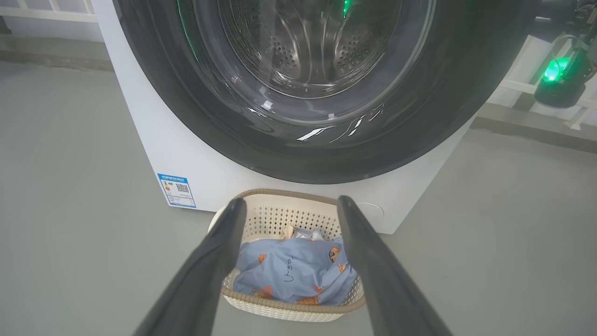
Query: What is the depth value of the basket at pixel (x=280, y=215)? A rough figure will do. Spell it out.
Result: Fifty-two centimetres.
Query: What's the as-the-crow-flies distance from the point at (x=540, y=208) to the basket at pixel (x=280, y=215)? A rough figure will do. Spell it out.
Result: Eighty-seven centimetres.
Query: Calculate the distance from the point at (x=214, y=177) to the point at (x=526, y=140). A rough figure will do. Spell it out.
Result: One hundred forty-one centimetres.
Query: Can you measure the point at (x=149, y=84) to the point at (x=392, y=73)? A rough figure will do. Spell it out.
Result: Thirty-six centimetres.
Query: please estimate depth for the point at (x=540, y=208)
A rough figure will do. Spell it out.
Result: Seventy-three centimetres.
Query: Find the depth of the point at (x=526, y=140). A rough figure will do. Spell it out.
Result: One hundred six centimetres.
